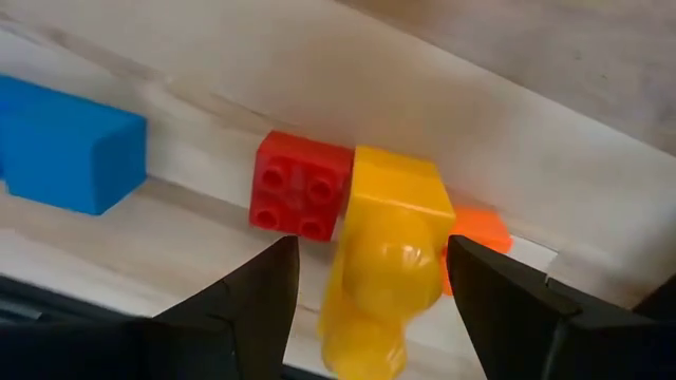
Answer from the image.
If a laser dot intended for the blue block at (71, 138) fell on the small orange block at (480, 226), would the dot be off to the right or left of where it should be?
right
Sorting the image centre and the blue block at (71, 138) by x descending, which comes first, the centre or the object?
the centre
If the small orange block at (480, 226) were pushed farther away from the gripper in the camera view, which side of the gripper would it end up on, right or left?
right
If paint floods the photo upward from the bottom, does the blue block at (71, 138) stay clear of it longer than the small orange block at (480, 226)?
yes
